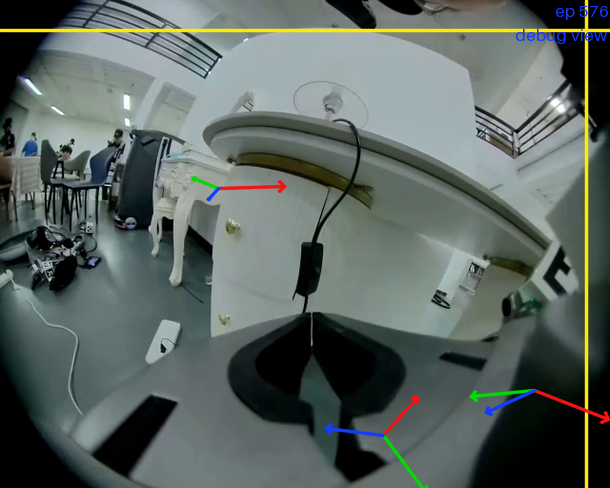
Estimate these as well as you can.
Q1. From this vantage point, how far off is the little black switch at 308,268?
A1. ~14.8 cm

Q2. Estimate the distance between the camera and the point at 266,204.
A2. ~22.7 cm

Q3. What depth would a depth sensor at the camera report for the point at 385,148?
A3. ~13.0 cm

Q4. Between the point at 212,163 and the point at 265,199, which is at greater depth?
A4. the point at 212,163

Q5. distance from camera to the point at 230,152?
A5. ~25.4 cm

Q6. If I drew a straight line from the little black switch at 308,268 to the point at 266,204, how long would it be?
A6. ~13.9 cm

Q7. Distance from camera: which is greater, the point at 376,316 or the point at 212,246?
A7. the point at 212,246

